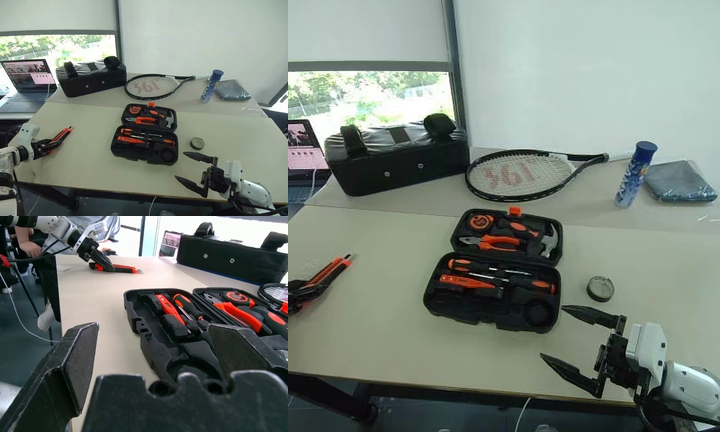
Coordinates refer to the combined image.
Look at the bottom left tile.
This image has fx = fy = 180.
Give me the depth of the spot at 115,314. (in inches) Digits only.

12.3

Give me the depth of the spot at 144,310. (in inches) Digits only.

12.4

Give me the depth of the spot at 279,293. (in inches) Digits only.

17.7

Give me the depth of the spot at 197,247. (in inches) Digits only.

22.9

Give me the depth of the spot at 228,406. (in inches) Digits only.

1.8

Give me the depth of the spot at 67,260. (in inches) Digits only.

22.0

